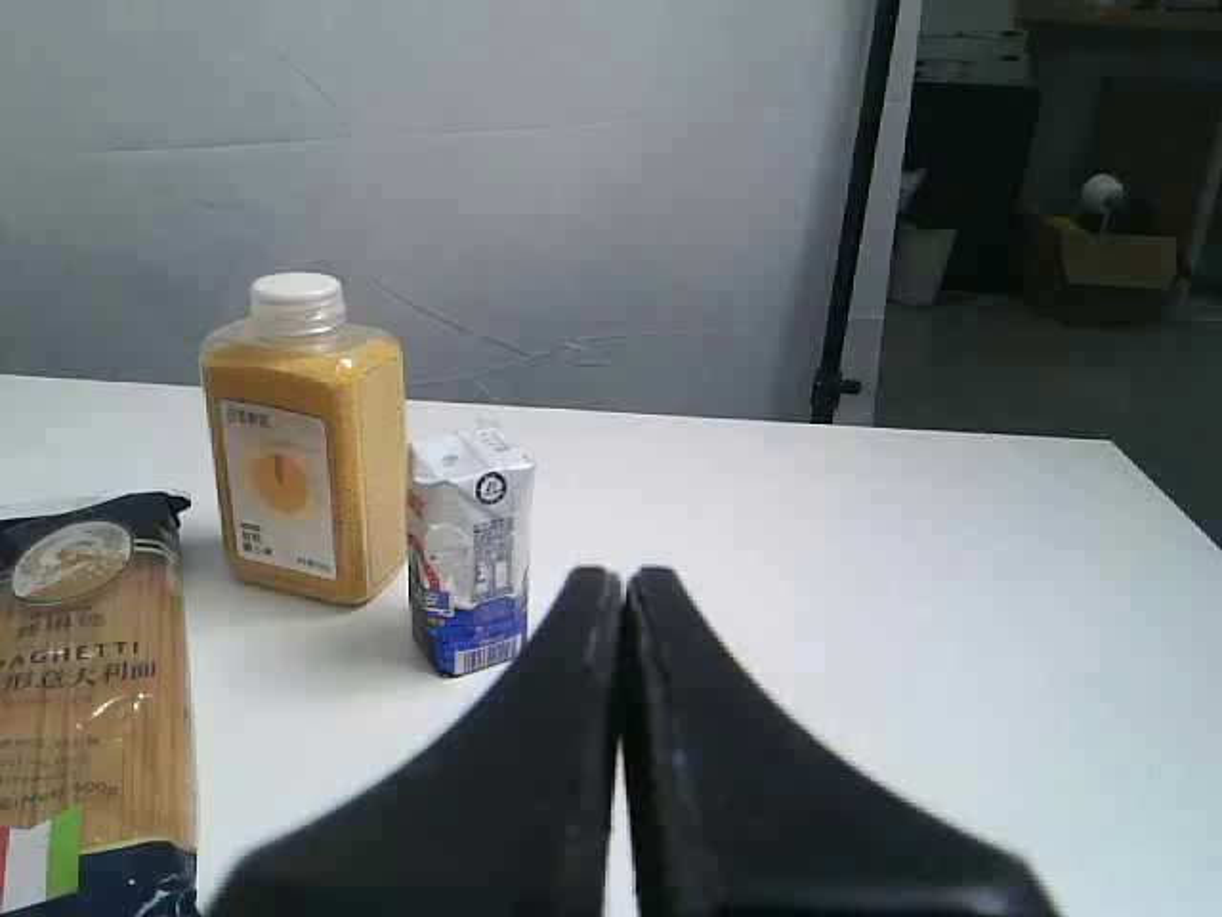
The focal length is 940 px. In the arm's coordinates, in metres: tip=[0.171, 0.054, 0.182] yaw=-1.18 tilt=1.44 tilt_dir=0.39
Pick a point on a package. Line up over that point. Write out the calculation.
Package: pixel (86, 709)
Where the gripper would land: below the image
Error right in the image ≈ -0.191 m
Error up in the image ≈ 0.182 m
Image right, in the arm's axes = (cos(yaw), sin(yaw)) = (cos(-1.18), sin(-1.18)) = (0.381, -0.925)
Image up, in the arm's axes = (-sin(yaw), cos(yaw)) = (0.925, 0.381)
Move = error right × image right + error up × image up = -0.191 × (0.381, -0.925) + 0.182 × (0.925, 0.381) = (0.096, 0.246) m
Goal = tip + move = (0.171, 0.054) + (0.096, 0.246) = (0.267, 0.300) m
Distance to move = √(0.096² + 0.246²) = 0.264 m
Lined up to begin with (within 0.02 m)? 0.264 ≥ 0.02, so no
